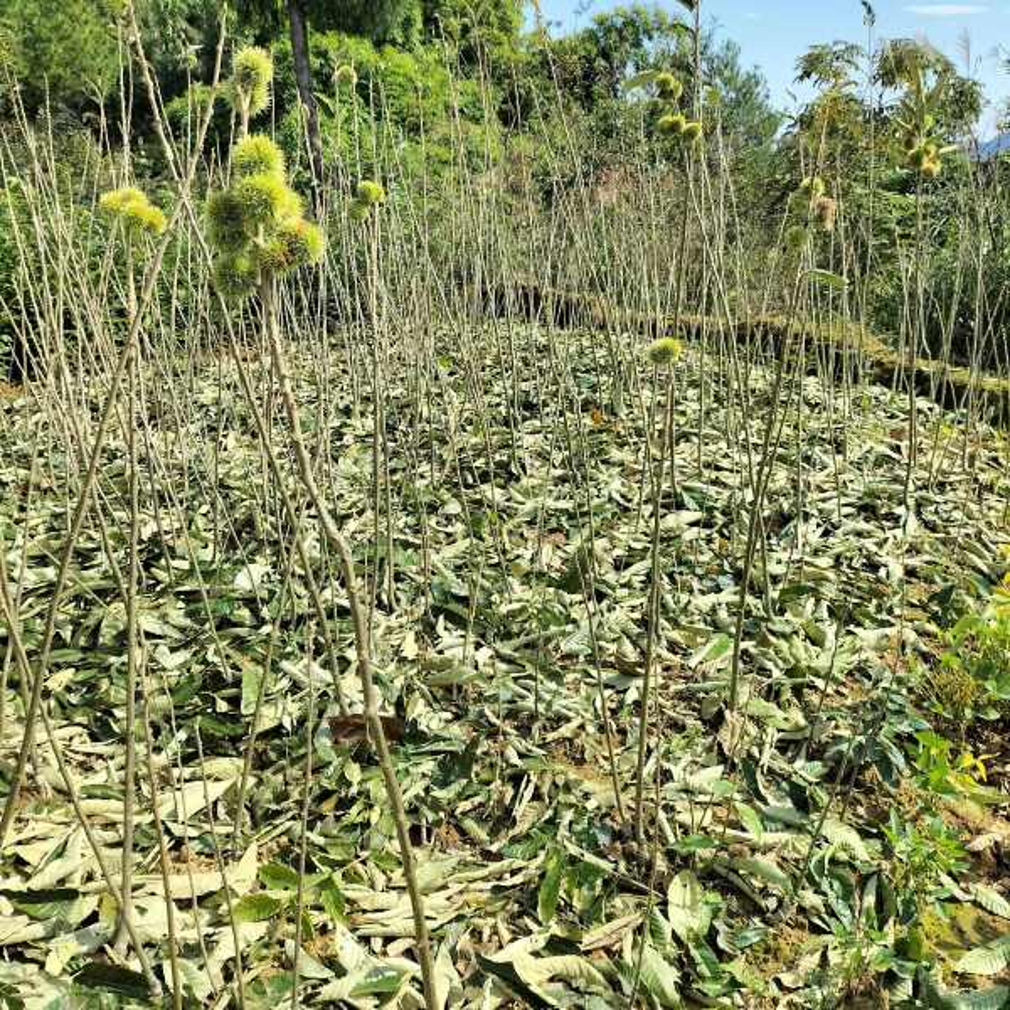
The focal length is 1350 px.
Is the green leaf located at (551,886) more distant from the camera than 0.84 m? Answer in JSON. -> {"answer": true}
i need the depth for the point at (526,844)
Measure in m. Answer in JSON. -> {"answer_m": 2.04}
Camera-to-point at (532,726) range, in m? Answer in JSON. -> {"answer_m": 2.32}
What's the spatial distance between the point at (691,785) and the green leaf located at (551,886), in m? Answer in JSON. -> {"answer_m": 0.35}
